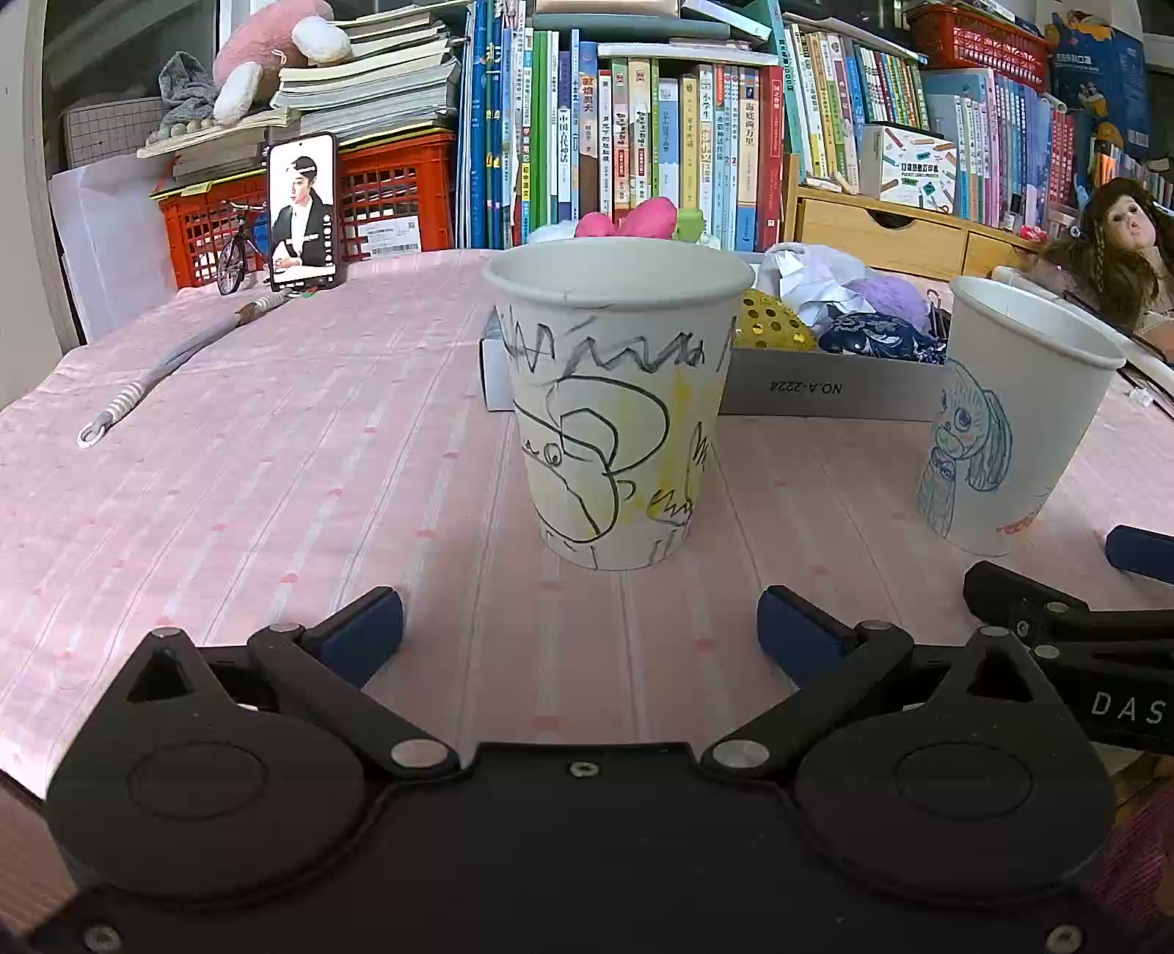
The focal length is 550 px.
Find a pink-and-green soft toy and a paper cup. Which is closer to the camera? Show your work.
Pink-and-green soft toy: at (279, 44), depth ≈ 39.1 cm
Paper cup: at (617, 332), depth ≈ 11.9 cm
Comparison: 11.9 < 39.1
Closer to the camera: paper cup
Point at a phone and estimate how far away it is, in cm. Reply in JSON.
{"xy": [303, 166], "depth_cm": 43.0}
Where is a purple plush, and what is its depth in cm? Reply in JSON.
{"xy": [886, 293], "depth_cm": 29.6}
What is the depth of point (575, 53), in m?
0.460
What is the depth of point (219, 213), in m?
0.483
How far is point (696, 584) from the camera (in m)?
0.163
